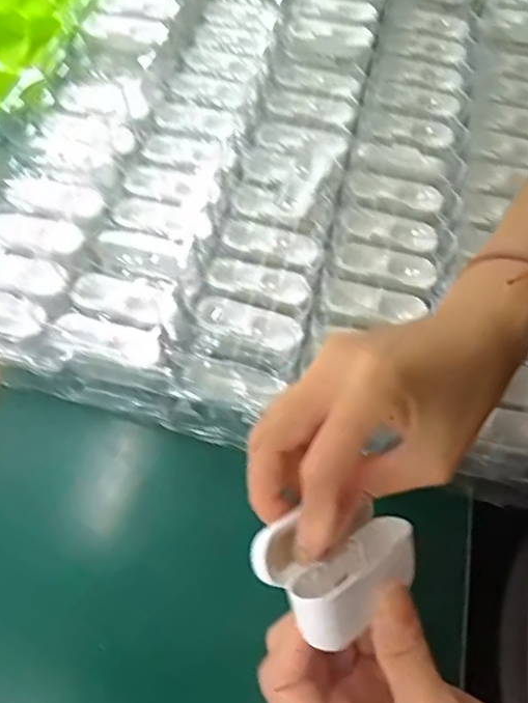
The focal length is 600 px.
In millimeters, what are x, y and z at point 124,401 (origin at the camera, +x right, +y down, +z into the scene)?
(-81, 29, 357)

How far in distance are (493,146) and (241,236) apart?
20.1 cm

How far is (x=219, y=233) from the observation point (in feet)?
1.275

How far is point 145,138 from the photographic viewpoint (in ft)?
1.393

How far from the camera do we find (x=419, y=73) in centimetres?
45.6

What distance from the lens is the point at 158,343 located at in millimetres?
348

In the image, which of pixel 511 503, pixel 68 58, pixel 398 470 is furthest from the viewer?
pixel 68 58

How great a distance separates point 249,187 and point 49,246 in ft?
0.445

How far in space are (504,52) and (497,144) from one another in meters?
0.106

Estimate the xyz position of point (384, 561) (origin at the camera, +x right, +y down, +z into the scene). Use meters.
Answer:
(0.049, 0.084, 0.242)

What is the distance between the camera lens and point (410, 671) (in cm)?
23.6

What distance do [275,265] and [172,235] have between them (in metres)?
0.070

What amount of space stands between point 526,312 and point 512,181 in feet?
0.627

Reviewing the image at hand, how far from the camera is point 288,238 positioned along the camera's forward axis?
392 mm

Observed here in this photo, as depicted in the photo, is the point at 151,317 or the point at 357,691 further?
the point at 151,317

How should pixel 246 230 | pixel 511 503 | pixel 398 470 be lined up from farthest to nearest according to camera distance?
pixel 246 230, pixel 511 503, pixel 398 470

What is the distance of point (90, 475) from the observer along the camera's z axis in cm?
54.6

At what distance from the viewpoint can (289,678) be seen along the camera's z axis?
9.87 inches

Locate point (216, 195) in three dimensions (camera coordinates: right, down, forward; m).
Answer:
(-0.032, -0.106, 0.402)

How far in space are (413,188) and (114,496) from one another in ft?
1.230

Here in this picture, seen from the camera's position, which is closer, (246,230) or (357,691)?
(357,691)

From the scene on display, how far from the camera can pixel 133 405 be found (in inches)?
14.05

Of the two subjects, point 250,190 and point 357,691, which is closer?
point 357,691
